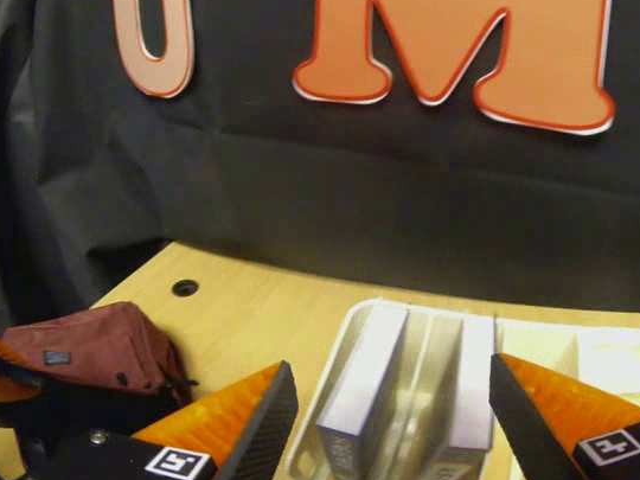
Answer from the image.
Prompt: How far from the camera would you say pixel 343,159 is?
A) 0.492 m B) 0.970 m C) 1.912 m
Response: A)

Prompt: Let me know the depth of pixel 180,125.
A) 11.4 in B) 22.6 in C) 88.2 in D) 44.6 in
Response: B)

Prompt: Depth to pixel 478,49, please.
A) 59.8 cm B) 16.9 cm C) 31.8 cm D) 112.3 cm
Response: C)

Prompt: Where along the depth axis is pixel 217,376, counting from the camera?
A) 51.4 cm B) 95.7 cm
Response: A)

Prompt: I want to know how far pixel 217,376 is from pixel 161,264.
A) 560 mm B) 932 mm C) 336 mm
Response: C)

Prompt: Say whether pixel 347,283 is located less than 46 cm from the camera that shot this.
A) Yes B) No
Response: B)

